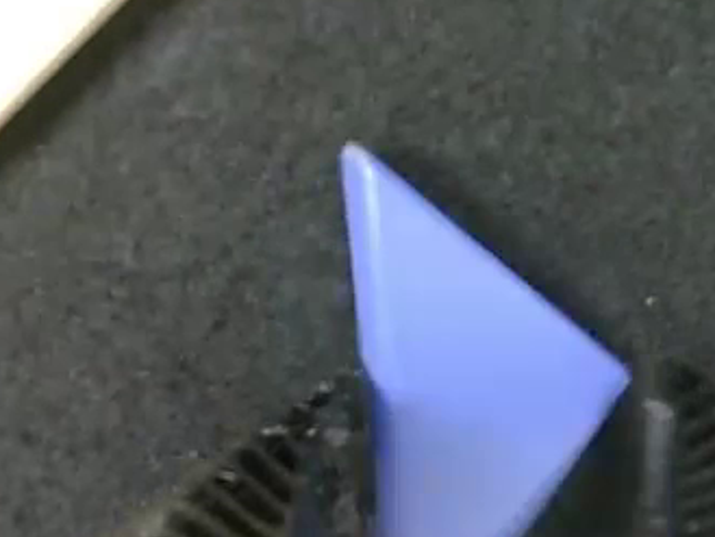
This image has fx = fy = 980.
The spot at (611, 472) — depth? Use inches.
That's 5.4 inches.

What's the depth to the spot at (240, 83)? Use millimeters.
Roughly 117 millimeters from the viewpoint.

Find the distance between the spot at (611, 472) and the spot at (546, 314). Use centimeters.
Approximately 3.0 centimeters.

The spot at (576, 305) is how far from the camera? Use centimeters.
Close to 12.6 centimeters.

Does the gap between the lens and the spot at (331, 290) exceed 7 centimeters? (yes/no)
Yes.

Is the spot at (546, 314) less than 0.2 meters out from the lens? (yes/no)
Yes.

